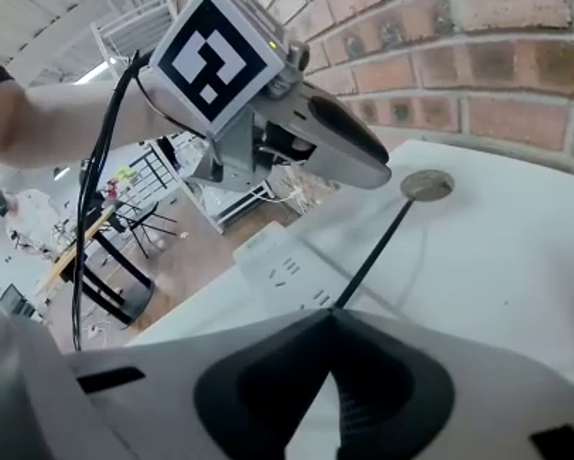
So is the point at (496, 145) further from the camera than 300mm, would you say? no
So is the point at (413, 200) further from the camera than 100mm, would you say? yes
So is the point at (289, 57) further from the camera than 200mm, would you say? no
So is the point at (208, 235) further from the camera than 1500mm, would you say? yes
So is the point at (280, 188) further from the camera than 2000mm, would you say? no
